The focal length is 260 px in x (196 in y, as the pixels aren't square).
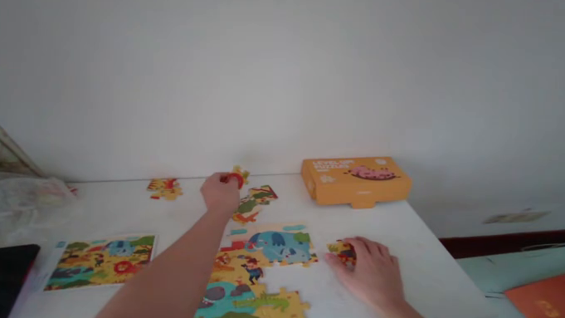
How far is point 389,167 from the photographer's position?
25.15 inches

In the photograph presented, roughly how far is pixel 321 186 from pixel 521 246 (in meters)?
1.413

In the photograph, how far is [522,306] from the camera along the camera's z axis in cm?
61.8

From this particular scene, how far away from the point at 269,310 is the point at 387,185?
0.421 metres

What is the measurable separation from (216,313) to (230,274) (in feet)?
0.252

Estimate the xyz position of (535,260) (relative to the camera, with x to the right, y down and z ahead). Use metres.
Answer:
(0.773, 0.416, 0.777)

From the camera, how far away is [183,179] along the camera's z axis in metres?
0.627

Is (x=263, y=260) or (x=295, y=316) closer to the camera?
(x=295, y=316)

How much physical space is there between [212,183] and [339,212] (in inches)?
11.30

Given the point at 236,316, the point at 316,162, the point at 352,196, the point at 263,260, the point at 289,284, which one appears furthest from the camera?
the point at 316,162

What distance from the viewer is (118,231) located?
0.463 meters

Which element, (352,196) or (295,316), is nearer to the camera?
(295,316)

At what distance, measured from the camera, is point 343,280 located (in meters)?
0.396

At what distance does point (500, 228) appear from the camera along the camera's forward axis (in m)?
1.183

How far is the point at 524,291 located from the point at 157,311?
2.929 ft

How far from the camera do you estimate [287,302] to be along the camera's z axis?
1.204 ft

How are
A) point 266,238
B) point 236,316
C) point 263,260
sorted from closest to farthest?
point 236,316 < point 263,260 < point 266,238

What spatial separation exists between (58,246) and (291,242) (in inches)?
17.15

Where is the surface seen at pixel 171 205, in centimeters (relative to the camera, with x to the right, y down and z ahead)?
(-24.4, 13.5, 53.9)

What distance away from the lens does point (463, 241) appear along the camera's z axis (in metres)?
1.186

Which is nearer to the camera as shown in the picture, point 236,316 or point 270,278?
point 236,316

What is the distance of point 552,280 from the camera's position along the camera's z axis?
1.930 feet

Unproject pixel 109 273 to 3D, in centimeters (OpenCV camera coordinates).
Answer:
(-28.8, 25.3, 38.2)
